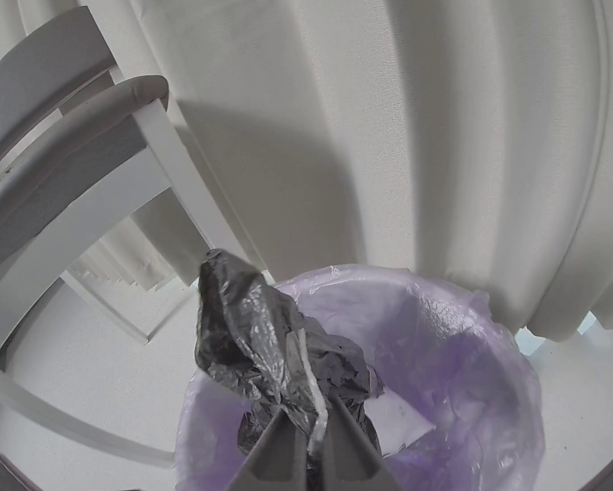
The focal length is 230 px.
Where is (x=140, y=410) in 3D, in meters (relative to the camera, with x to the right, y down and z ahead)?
(-0.399, 0.377, 0.388)

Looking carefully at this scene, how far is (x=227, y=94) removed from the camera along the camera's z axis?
23.3 cm

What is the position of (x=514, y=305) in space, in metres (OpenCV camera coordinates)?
(0.259, 0.067, 0.218)

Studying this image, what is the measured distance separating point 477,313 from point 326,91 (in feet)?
0.870

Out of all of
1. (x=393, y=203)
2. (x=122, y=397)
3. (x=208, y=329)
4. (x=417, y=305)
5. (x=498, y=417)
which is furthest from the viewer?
(x=122, y=397)

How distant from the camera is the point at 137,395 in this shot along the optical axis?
0.425m

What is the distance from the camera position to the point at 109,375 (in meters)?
0.500

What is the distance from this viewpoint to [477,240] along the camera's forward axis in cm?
25.5

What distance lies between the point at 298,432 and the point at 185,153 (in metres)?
0.211

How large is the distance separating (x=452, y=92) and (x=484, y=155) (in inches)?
2.99

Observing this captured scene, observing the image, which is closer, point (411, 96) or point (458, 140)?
point (411, 96)

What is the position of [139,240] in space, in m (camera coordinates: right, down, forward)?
(-0.513, -0.027, 0.618)

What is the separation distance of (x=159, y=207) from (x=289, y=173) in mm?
417

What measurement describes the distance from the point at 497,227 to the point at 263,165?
299 millimetres

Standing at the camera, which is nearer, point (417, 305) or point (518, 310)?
point (417, 305)

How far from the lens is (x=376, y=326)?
0.580 feet

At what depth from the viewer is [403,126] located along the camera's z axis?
172 mm

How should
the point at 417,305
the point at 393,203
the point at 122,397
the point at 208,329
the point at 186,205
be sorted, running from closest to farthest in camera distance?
1. the point at 208,329
2. the point at 417,305
3. the point at 186,205
4. the point at 393,203
5. the point at 122,397

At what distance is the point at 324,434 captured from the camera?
0.055m

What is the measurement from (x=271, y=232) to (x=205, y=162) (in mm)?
133

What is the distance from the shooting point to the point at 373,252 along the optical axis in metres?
0.324

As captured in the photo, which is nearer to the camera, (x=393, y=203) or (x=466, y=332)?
(x=466, y=332)

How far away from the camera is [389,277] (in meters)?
0.167
